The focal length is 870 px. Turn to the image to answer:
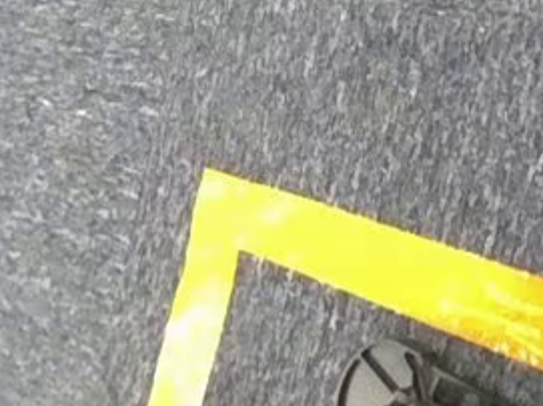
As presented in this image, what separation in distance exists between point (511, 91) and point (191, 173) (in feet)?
1.055

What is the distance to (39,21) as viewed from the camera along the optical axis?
98.4cm

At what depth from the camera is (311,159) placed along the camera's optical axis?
0.758 meters

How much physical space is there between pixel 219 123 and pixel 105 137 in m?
0.159

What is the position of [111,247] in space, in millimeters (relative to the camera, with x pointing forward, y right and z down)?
(909, -171, 47)

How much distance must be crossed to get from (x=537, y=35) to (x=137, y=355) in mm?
495

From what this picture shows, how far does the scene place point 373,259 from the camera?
2.364 ft

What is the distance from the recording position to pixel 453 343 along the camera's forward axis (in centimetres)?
67.7

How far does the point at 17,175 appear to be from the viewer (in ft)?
3.277

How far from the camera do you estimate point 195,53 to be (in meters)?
0.845

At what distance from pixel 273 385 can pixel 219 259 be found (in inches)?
4.95

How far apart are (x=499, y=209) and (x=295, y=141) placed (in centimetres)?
19.2

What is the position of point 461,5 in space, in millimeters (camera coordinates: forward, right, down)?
(685, 147, -155)

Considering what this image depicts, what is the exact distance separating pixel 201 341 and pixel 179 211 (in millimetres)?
129

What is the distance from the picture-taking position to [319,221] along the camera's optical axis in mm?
749

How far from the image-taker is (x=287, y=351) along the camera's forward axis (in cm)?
77.4

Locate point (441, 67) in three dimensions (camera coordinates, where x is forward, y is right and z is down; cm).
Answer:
(69.3, 13.2, -10.8)

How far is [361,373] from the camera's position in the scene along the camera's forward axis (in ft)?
2.341
